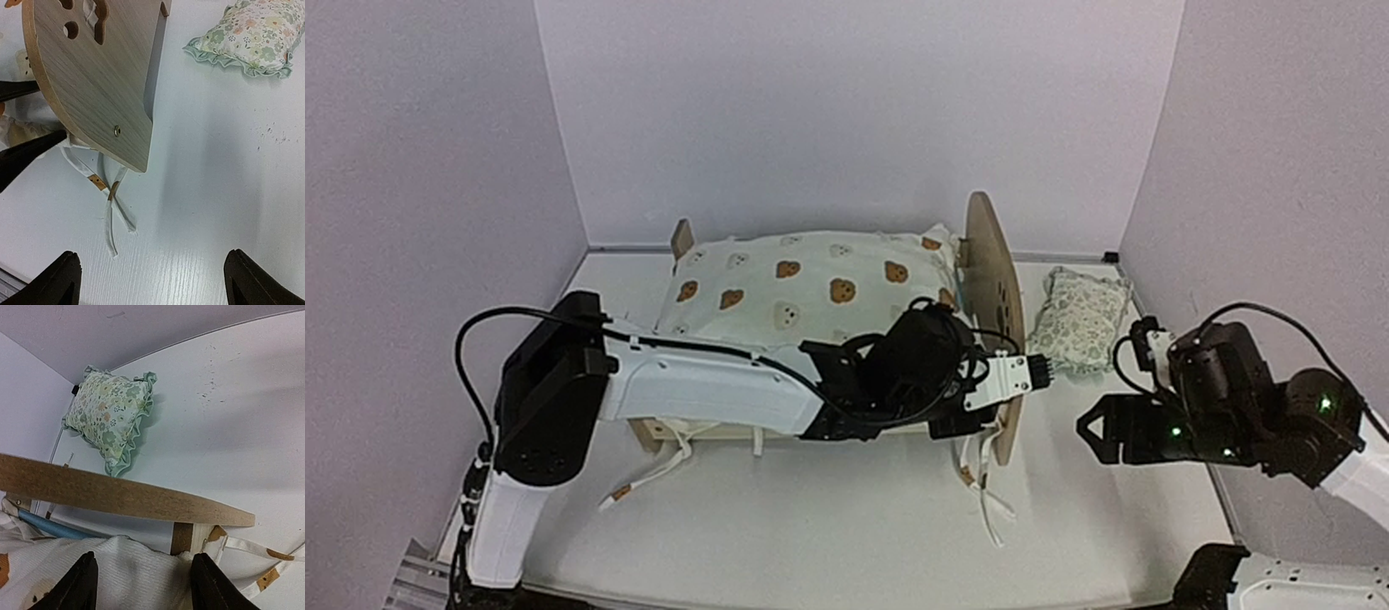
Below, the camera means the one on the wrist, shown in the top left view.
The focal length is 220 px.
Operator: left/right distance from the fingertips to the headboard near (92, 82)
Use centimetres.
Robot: 5.0 to the left
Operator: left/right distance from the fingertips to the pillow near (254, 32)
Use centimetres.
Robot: 14.5 to the right
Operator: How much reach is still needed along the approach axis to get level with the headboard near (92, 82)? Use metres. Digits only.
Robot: 0.121
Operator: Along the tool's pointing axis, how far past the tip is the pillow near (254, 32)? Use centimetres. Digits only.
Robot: 24.2
